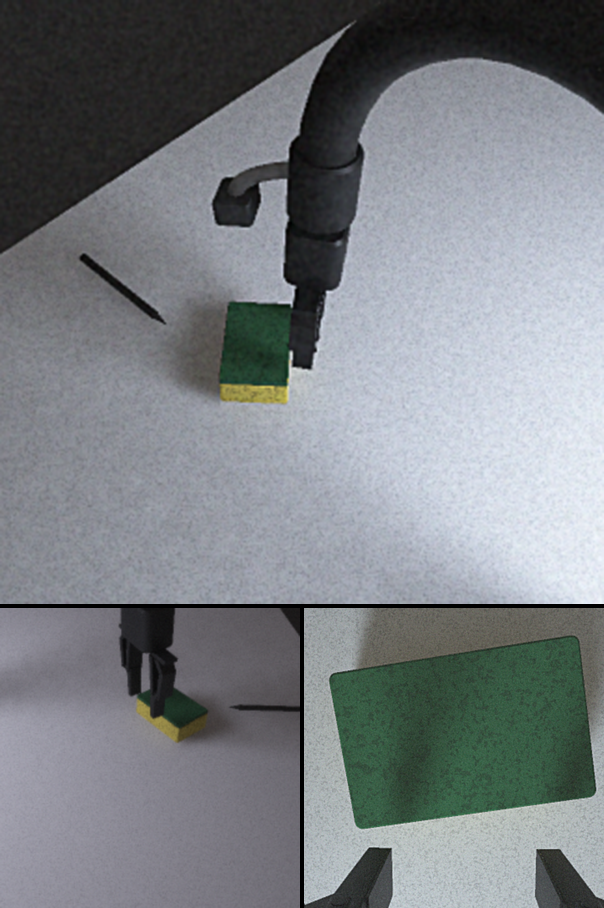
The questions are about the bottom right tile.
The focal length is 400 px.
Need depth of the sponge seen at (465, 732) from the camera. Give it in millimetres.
Around 169 mm.
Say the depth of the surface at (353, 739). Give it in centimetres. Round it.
Around 17 cm.
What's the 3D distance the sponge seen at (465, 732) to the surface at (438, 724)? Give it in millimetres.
Around 12 mm.
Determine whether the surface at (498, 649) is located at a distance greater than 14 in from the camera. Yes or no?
No.
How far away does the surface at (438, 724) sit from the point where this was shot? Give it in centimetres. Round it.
Around 17 cm.
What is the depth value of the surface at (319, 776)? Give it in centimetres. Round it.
Around 21 cm.
